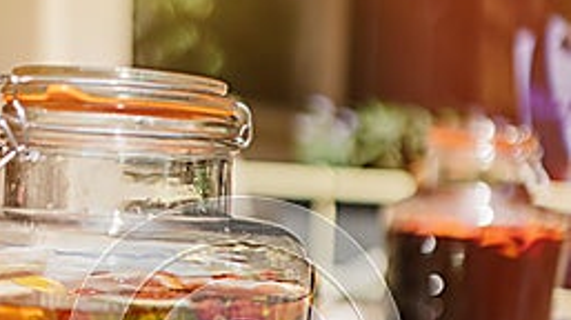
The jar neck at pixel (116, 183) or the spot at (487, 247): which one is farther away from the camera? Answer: the spot at (487, 247)
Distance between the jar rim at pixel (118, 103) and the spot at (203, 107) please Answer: 4.7 cm
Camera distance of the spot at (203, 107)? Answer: 91.5 cm
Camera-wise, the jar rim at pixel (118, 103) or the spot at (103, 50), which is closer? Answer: the jar rim at pixel (118, 103)
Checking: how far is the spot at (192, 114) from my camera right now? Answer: 91.3 cm
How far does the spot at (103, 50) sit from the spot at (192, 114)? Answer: 80.6 cm
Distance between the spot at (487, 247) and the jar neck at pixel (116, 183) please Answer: 76.0 cm
